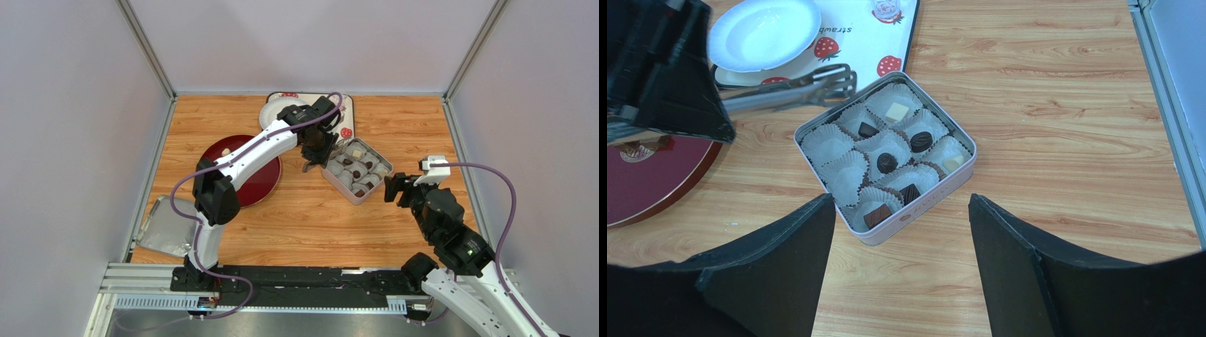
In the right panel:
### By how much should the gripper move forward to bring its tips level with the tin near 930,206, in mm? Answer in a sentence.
Moving straight along its axis, the tool tip reaches the level of the tin near 930,206 after 128 millimetres.

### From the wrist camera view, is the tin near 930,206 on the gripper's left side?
No

